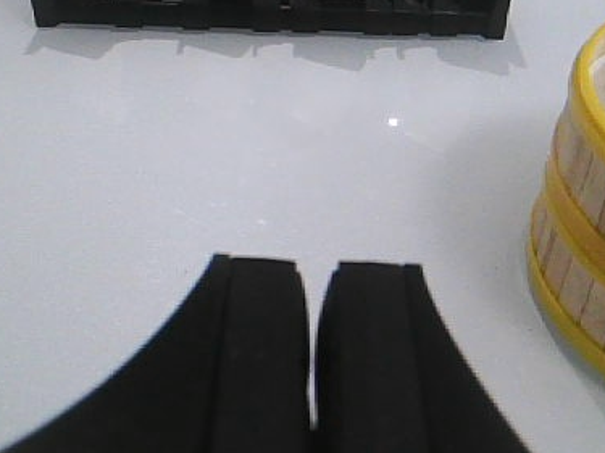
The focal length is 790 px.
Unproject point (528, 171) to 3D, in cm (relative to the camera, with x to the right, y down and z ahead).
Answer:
(15.5, -3.8, 54.0)

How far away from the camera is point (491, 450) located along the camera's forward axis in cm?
8.2

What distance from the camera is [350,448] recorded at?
0.266 ft

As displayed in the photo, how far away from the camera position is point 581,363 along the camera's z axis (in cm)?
42.7

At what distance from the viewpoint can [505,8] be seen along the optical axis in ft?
2.129

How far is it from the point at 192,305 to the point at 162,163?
0.448 meters

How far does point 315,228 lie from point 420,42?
0.803 feet

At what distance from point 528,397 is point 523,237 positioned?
0.116 meters

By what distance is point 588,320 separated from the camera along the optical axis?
0.415 meters

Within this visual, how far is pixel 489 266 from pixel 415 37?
0.872 feet

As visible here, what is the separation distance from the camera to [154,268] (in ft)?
1.539

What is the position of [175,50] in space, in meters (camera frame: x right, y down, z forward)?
(-0.105, -0.144, 0.642)

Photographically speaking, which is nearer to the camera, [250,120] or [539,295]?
[539,295]

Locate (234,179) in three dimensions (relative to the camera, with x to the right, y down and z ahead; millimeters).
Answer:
(-45, -31, 529)

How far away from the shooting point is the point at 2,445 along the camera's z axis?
1.271 feet

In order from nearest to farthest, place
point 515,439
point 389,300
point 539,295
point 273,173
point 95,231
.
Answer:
1. point 515,439
2. point 389,300
3. point 539,295
4. point 95,231
5. point 273,173

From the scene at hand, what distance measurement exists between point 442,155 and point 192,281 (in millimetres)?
201

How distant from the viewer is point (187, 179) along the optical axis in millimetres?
528

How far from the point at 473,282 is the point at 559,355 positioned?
2.47 inches

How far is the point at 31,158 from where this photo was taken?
1.773 ft

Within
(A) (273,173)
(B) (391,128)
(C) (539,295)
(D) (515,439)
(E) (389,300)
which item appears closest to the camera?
(D) (515,439)

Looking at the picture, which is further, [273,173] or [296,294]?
[273,173]

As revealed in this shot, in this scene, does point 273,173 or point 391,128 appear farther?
point 391,128
